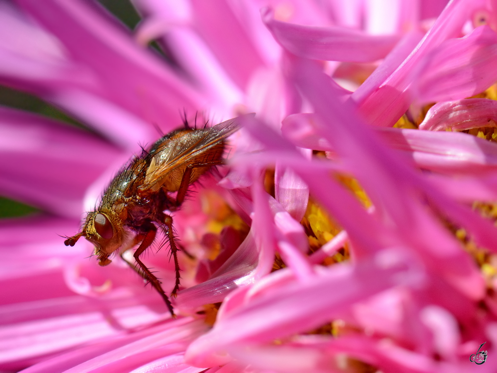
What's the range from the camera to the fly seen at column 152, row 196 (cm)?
That's 6 cm.

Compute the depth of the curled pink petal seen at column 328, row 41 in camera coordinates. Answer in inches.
That's 2 in.

